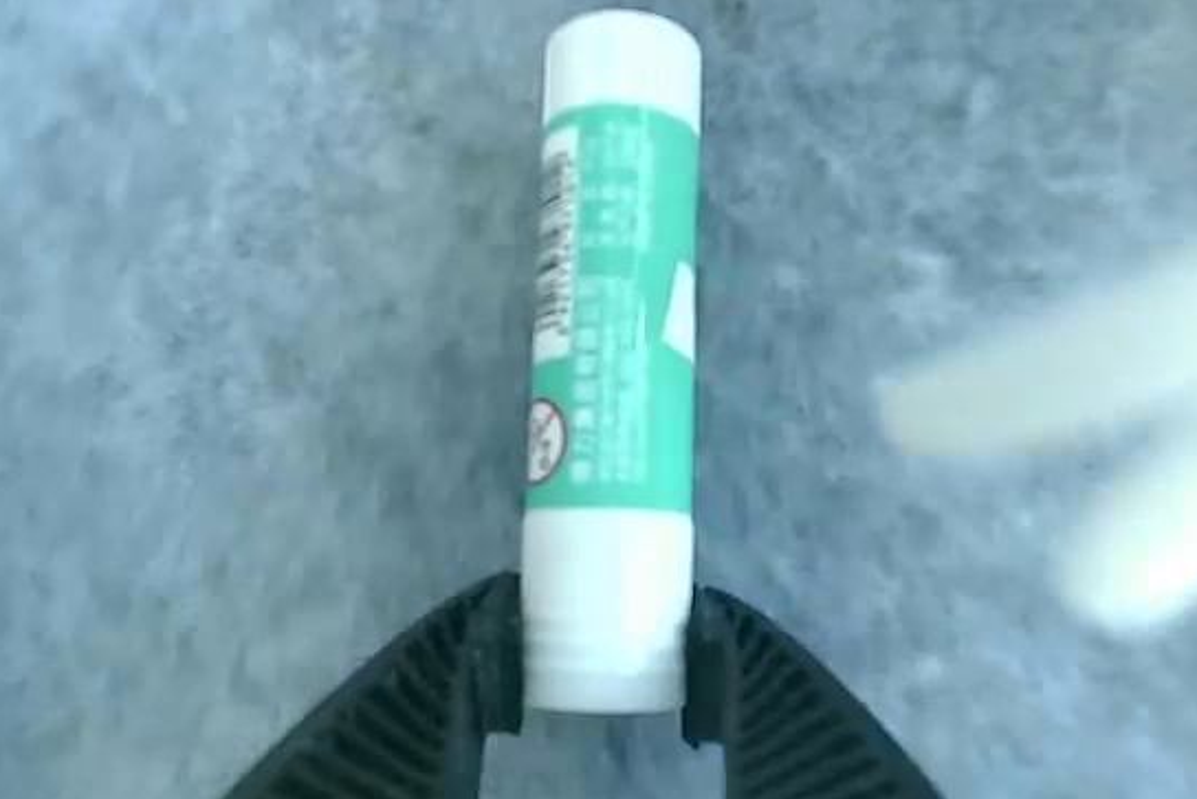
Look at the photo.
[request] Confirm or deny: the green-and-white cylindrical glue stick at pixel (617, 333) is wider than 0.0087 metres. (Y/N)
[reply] Y
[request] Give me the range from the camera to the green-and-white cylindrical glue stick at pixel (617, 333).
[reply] It's 11.3 centimetres away.
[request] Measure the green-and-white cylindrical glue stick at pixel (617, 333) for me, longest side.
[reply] Best guess, 8.1 centimetres.
